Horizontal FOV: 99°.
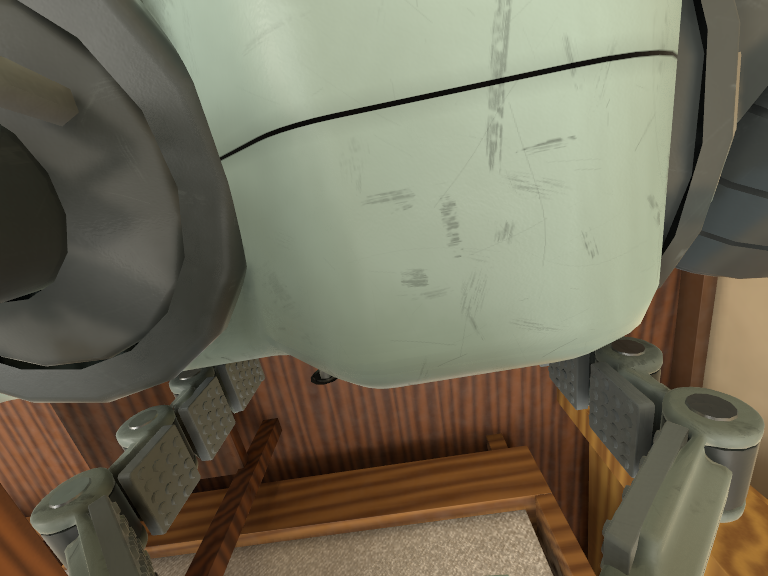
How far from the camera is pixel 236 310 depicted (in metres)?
0.084

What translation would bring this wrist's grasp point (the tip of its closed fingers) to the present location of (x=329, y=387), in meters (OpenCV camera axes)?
(-0.197, 0.339, 1.049)

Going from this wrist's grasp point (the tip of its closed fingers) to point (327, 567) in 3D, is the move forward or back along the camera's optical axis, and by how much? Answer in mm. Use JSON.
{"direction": "forward", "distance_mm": 779}

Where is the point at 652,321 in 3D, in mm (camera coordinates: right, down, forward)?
(904, 113, 1110)

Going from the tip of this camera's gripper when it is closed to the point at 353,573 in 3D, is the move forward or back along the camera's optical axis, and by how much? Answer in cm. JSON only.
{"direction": "forward", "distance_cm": 75.3}

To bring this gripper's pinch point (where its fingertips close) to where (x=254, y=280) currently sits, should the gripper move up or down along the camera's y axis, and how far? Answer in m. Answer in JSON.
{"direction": "up", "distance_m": 0.024}

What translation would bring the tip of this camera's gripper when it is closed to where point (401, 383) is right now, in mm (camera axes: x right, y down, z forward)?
(4, -3, -81)

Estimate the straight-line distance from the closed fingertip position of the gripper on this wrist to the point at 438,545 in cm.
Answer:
106.0

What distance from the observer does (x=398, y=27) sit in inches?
1.74

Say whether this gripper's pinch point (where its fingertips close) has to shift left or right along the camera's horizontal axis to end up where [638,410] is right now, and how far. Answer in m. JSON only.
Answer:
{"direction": "right", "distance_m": 0.057}

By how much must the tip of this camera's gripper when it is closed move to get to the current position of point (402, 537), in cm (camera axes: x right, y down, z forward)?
(5.5, 70.9, 81.8)

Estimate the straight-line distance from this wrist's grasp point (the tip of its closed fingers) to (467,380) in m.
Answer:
1.124

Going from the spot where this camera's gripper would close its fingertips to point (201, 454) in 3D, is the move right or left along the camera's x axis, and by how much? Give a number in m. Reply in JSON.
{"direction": "left", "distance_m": 0.060}

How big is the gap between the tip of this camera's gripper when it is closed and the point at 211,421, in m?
0.072

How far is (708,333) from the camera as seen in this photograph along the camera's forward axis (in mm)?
1035

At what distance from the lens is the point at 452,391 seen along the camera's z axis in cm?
120.1

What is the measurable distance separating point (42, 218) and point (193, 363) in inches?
1.86

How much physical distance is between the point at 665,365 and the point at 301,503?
1.337m

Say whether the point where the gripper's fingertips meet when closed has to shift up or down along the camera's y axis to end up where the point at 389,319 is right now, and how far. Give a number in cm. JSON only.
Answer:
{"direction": "up", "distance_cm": 1.6}

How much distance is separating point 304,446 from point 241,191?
4.600 ft
